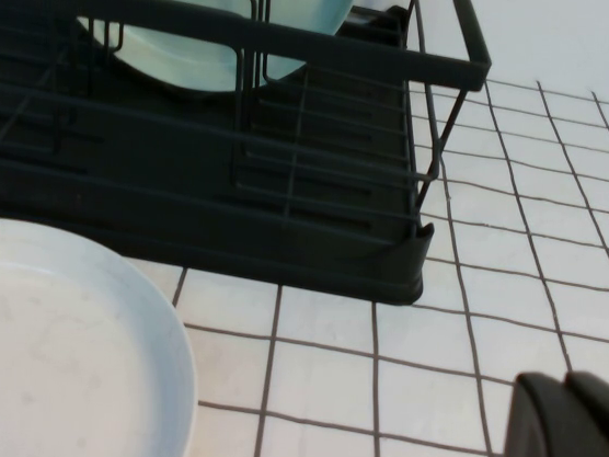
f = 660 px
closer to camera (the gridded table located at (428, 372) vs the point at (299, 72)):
the gridded table located at (428, 372)
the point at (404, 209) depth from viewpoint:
0.36 m
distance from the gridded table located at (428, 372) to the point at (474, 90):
0.12 m
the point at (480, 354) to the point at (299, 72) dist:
0.24 m
